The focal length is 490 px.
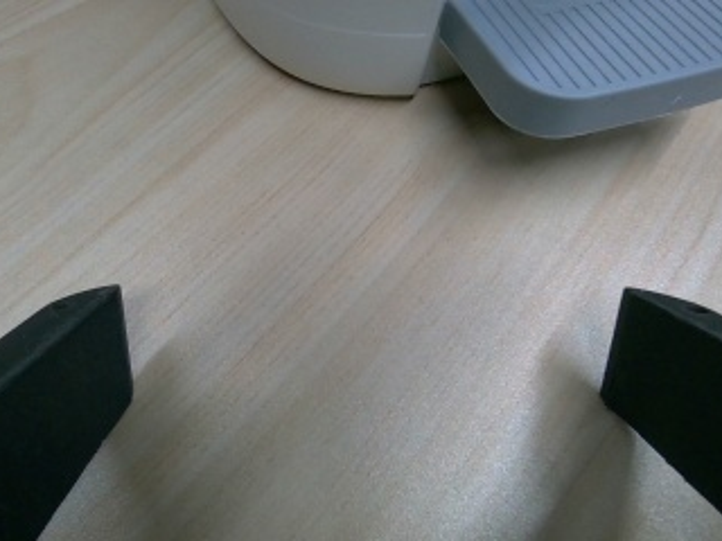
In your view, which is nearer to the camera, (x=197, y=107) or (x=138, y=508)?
(x=138, y=508)

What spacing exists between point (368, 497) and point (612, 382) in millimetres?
50

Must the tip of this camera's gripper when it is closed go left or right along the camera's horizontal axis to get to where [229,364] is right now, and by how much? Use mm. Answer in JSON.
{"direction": "left", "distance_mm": 27}

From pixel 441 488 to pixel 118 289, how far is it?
6.7cm

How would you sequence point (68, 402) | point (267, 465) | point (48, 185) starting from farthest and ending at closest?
point (48, 185) → point (267, 465) → point (68, 402)

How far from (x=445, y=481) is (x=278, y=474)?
0.031m

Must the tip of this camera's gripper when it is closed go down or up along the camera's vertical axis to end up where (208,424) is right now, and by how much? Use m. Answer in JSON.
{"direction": "down", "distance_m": 0.022}

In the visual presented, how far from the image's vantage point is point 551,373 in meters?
0.102

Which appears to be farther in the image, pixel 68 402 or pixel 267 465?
pixel 267 465

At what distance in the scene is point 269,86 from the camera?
13.3cm

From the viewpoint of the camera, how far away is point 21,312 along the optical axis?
0.099 m

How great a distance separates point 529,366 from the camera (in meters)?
0.102

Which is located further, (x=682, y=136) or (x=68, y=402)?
(x=682, y=136)

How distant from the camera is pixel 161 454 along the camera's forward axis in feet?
0.292

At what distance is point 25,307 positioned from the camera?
0.100 meters

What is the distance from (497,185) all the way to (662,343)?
0.057m

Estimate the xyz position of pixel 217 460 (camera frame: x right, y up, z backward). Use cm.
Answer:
(-2.7, -3.6, -8.9)

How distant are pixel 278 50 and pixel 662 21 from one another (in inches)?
3.40

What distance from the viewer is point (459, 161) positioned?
12.5cm

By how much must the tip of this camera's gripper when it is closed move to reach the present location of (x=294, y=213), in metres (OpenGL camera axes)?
(-0.016, 0.021, -0.001)

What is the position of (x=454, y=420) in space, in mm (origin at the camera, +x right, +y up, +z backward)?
(18, -29, -96)

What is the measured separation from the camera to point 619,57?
0.101m

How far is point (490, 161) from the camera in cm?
12.6

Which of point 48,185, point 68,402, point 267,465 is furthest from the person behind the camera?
point 48,185

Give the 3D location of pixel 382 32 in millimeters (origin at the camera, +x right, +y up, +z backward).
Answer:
(5, 54, -112)

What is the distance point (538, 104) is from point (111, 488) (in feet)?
0.356

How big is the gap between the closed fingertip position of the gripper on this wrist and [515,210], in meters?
0.042
